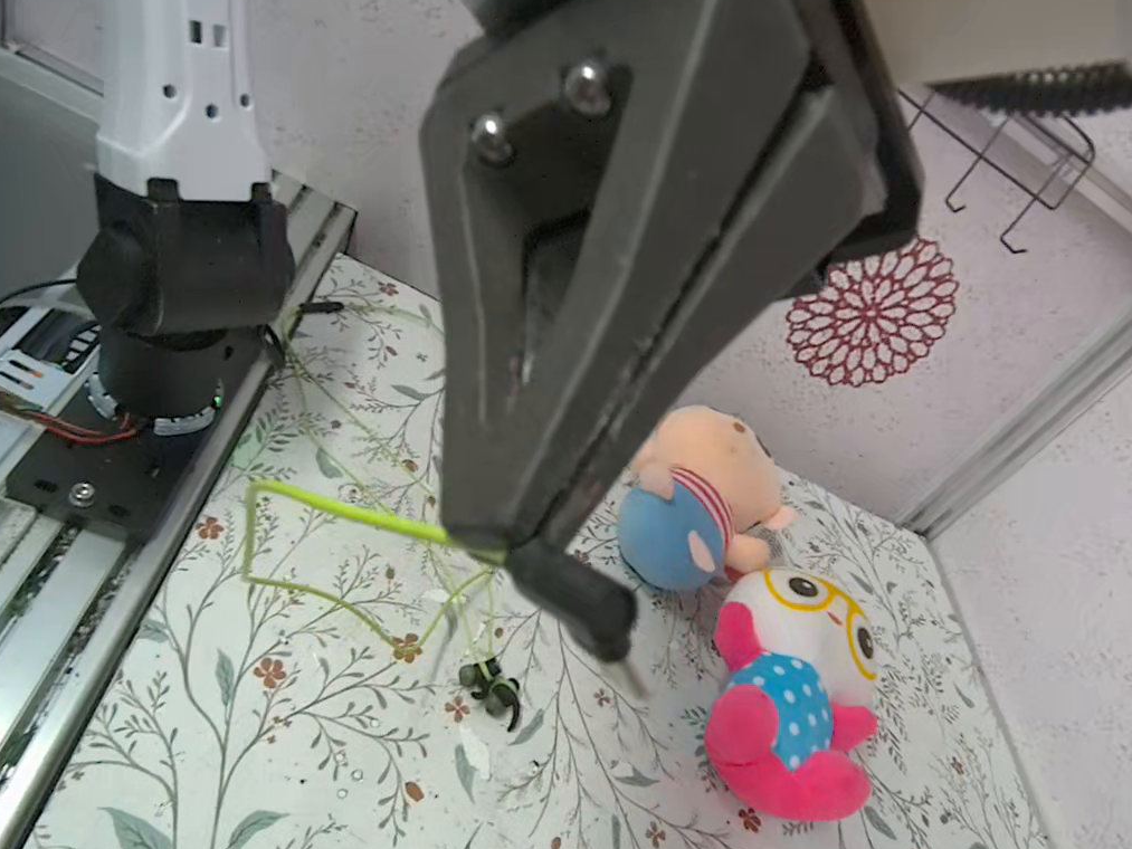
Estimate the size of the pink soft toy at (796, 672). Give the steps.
Physical size ≈ 16.8 cm
Edge pixels: (782, 817), (807, 573)
Size in pixels = √((807 - 782)² + (817 - 573)²) = 245 px
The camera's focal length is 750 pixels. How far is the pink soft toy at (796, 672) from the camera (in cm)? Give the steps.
Depth = focal length · physical size / size in pixels = 750 · 16.8 / 245 = 51.4 cm
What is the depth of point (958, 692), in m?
0.731
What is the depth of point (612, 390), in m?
0.104
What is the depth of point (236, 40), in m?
0.343
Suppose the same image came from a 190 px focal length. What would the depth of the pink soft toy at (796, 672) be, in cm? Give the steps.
Depth = focal length · physical size / size in pixels = 190 · 16.8 / 245 = 13.0 cm
